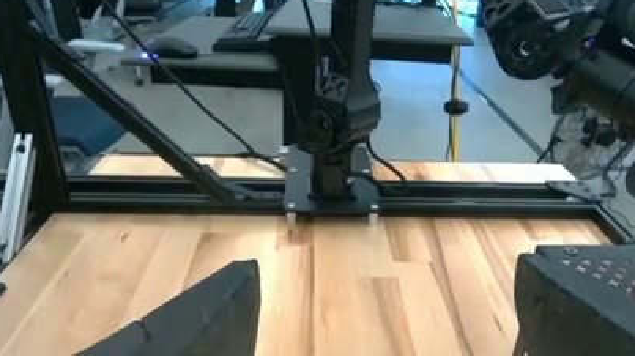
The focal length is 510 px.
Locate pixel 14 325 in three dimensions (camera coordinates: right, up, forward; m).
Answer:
(-0.283, -0.139, 0.489)

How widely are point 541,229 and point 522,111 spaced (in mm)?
3472

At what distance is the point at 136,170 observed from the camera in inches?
30.57

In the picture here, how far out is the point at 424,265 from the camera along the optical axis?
23.12 inches

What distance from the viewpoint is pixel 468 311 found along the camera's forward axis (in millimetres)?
515

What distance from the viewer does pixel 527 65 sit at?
0.427 m

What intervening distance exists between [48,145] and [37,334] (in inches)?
9.81

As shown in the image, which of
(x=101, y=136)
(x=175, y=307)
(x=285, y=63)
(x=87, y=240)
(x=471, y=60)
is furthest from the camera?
(x=471, y=60)

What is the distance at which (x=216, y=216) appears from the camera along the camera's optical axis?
0.672m

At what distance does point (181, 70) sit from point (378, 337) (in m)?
0.867

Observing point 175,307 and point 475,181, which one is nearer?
point 175,307

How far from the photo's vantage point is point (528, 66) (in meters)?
0.426

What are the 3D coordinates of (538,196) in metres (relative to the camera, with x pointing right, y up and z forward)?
(0.325, -0.027, 0.733)

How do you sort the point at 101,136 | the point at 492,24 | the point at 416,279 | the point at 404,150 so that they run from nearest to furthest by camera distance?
the point at 492,24 → the point at 416,279 → the point at 101,136 → the point at 404,150

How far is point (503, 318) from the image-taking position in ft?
1.659

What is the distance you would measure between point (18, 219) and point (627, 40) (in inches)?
25.12

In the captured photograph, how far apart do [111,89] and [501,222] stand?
52.1cm

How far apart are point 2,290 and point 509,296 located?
1.726ft

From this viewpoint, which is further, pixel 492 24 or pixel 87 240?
pixel 87 240

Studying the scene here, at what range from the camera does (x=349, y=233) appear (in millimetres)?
644

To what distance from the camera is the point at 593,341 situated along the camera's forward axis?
7.5cm

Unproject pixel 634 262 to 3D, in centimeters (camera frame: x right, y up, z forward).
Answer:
(23.4, -6.2, 36.1)

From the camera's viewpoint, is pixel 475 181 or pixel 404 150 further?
pixel 404 150
